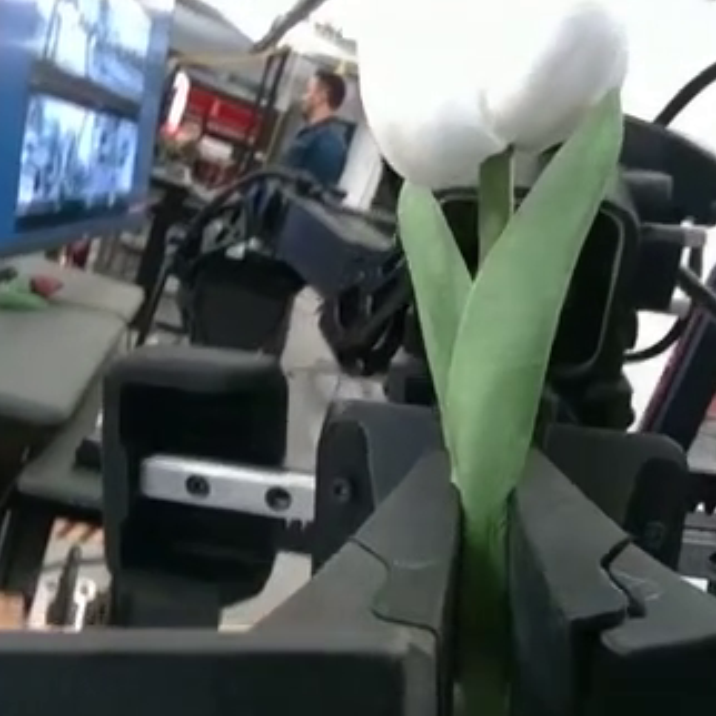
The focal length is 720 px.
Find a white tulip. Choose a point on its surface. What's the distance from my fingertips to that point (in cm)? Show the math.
Where the fingertips would meet: pixel (469, 482), depth ≈ 11.0 cm
White tulip: pixel (492, 38), depth ≈ 9.1 cm
Ahead = object depth − fingertip depth = 9.1 − 11.0 = -1.9 cm
Right of the fingertips ≈ 0.1 cm
Down from the fingertips ≈ -5.9 cm
Straight-line distance = √(ahead² + right² + down²) = √((-1.9)² + 0.1² + (-5.9)²) = 6.2 cm
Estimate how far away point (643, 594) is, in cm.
6.4
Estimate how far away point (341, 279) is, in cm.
34.4
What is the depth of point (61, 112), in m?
0.857
